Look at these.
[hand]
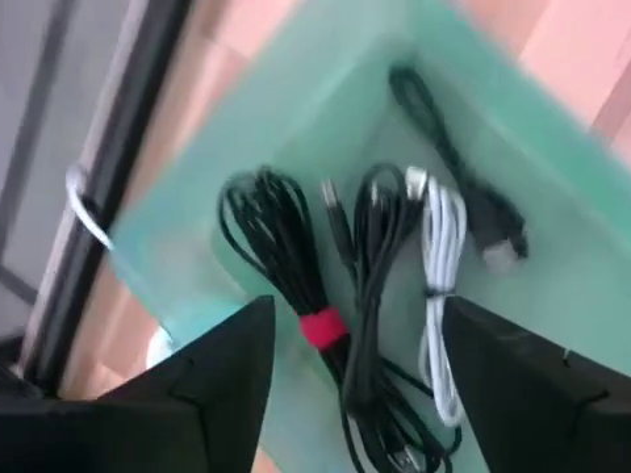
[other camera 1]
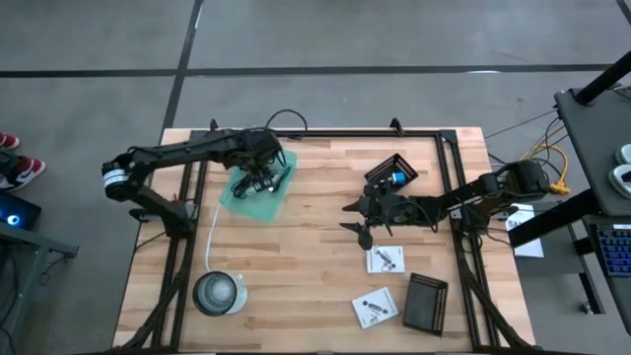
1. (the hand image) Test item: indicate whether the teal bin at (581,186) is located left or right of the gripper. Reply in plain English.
Should be right.
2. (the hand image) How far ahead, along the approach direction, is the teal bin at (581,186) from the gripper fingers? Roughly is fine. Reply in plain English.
About 12 centimetres along the axis.
